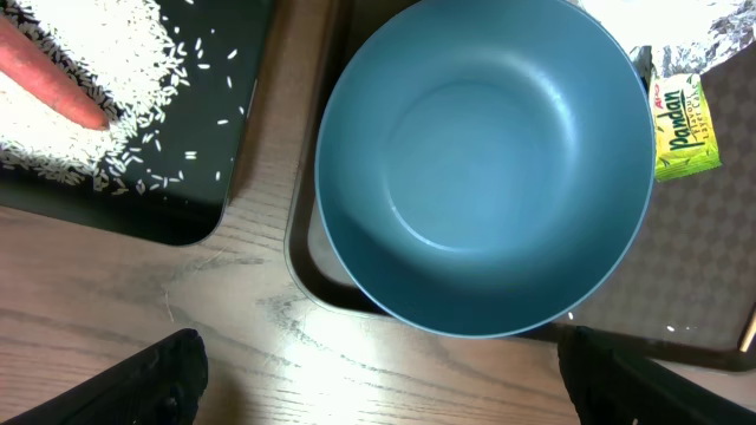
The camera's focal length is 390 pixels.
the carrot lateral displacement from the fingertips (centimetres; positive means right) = -19
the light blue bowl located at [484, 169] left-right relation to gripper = right
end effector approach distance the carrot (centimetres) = 15
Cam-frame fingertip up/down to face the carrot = up
